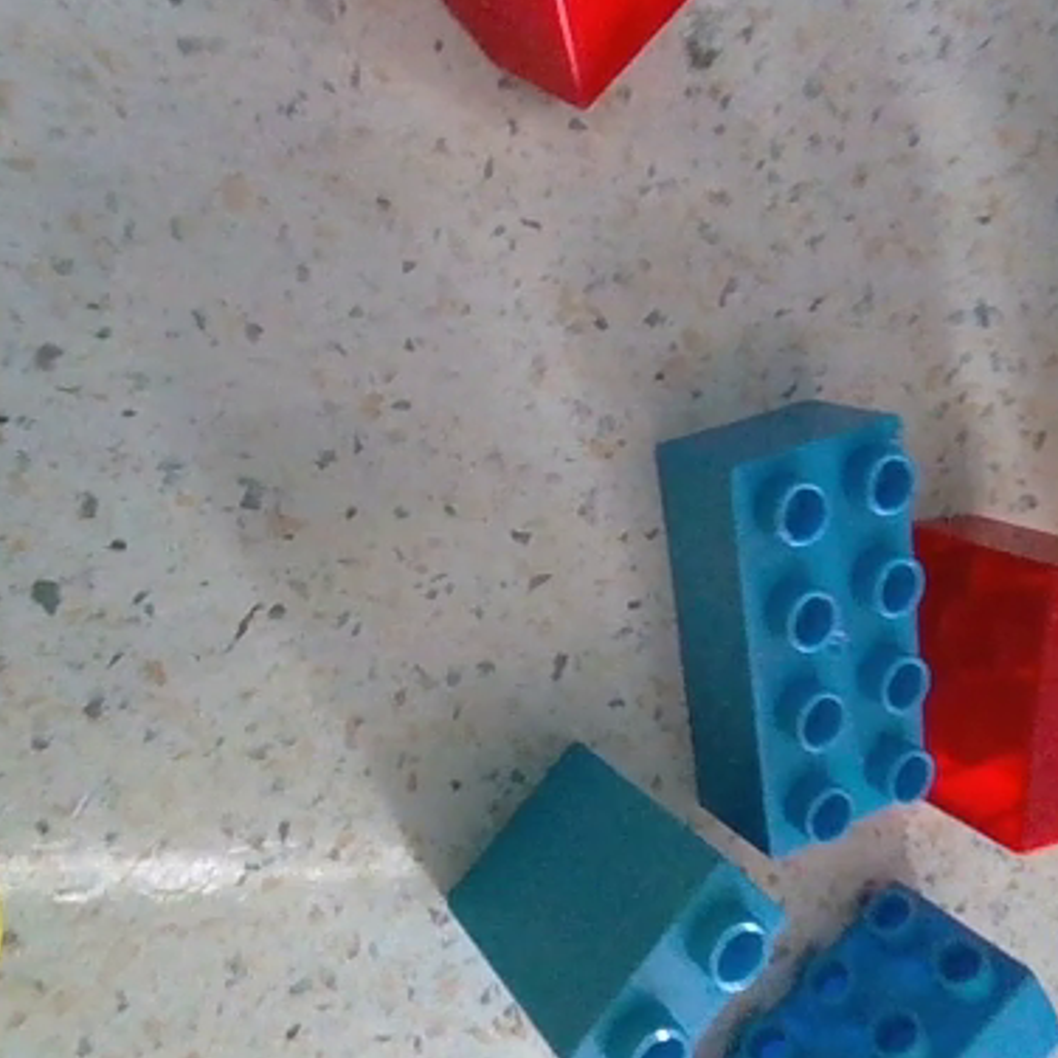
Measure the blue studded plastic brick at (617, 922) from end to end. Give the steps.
Physical size ≈ 3.1 cm
Edges: (536, 1024), (690, 834)
Apparent size = sqrt((690 - 536)^2 + (1024 - 834)^2) = 245 px
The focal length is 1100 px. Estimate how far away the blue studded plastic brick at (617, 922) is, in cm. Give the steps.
Depth = focal length * physical size / apparent size = 1100 * 3.1 / 245 = 13.9 cm
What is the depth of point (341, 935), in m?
0.158
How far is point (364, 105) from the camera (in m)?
0.138
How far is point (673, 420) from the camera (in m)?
0.166
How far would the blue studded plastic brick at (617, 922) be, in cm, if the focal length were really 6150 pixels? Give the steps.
Depth = focal length * physical size / apparent size = 6150 * 3.1 / 245 = 77.8 cm
